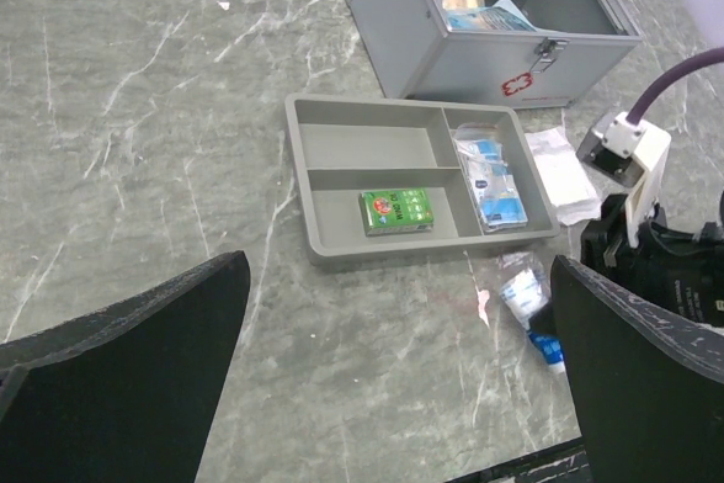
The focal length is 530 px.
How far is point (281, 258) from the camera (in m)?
0.40
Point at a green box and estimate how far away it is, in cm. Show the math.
Pixel: (397, 210)
Edge pixels: (363, 214), (430, 208)
Size in pixels = sqrt((430 - 363)^2 + (214 - 208)^2) = 67 px
True size ≈ 5.9 cm
Depth = focal length * true size / size in pixels = 530 * 5.9 / 67 = 46.7 cm
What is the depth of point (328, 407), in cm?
36.5
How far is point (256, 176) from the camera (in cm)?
42.2
